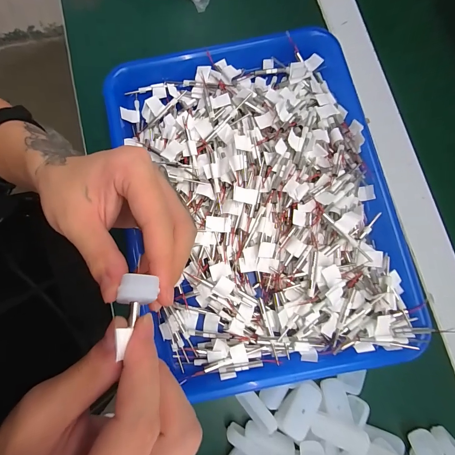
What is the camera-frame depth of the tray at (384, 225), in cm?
27.6
